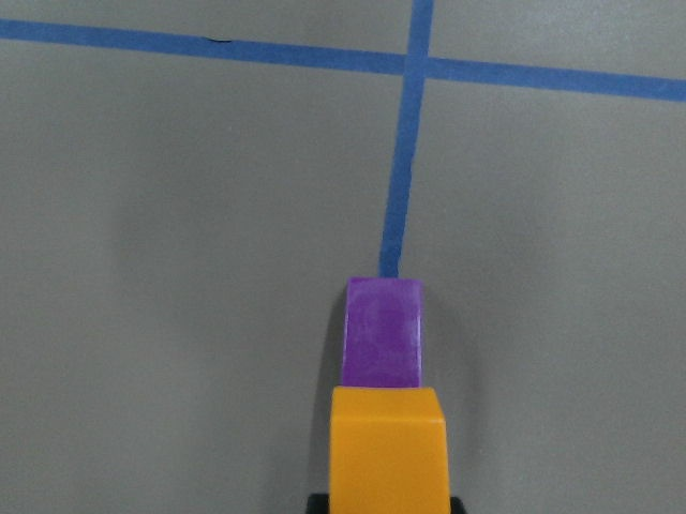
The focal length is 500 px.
1. Depth-wise, the orange block at (386, 448) or the purple block at (383, 332): which comes first?
A: the purple block
B: the orange block
B
2. Give me the depth of point (475, 426).
A: 96mm
B: 220mm
C: 145mm
B
3. Compute the norm of the vector from point (188, 167) to point (445, 257).
A: 129mm
B: 234mm
A
4. If you stretched a string from the orange block at (386, 448) straight to the purple block at (383, 332), how long would it be?
A: 37mm
B: 64mm
B
5. For this image, determine the depth of point (135, 472).
A: 119mm
B: 233mm
B
